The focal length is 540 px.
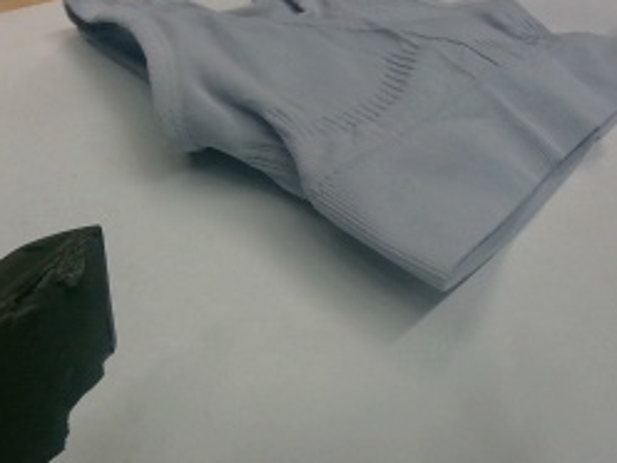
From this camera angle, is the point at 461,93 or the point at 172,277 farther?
the point at 461,93

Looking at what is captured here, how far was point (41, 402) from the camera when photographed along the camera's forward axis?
0.234ft

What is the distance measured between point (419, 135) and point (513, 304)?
0.08 meters

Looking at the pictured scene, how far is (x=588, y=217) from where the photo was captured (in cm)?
23.4

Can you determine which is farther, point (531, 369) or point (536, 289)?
point (536, 289)

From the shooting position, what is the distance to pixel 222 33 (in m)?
0.27

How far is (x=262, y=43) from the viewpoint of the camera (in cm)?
27.4

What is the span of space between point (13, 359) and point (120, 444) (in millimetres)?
97

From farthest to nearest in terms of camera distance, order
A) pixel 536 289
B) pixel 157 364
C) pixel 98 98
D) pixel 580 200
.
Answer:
1. pixel 98 98
2. pixel 580 200
3. pixel 536 289
4. pixel 157 364

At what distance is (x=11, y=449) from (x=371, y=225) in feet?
0.44

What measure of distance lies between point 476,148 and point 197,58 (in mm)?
132

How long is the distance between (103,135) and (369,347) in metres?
0.18

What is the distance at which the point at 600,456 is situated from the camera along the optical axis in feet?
0.49

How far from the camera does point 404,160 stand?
0.711 ft

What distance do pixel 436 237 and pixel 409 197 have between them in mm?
22

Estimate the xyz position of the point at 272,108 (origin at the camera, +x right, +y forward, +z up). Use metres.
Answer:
(-0.015, 0.225, 0.051)

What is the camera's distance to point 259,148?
0.728ft

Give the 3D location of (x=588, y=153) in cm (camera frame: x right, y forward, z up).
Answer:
(14.6, 27.6, 4.1)

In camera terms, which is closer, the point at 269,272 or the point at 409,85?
the point at 269,272

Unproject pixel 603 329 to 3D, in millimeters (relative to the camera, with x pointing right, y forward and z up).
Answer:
(103, 185, -34)

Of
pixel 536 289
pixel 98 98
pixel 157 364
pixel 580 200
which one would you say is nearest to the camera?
pixel 157 364

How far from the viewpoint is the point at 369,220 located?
18.5 centimetres

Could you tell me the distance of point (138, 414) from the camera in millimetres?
158
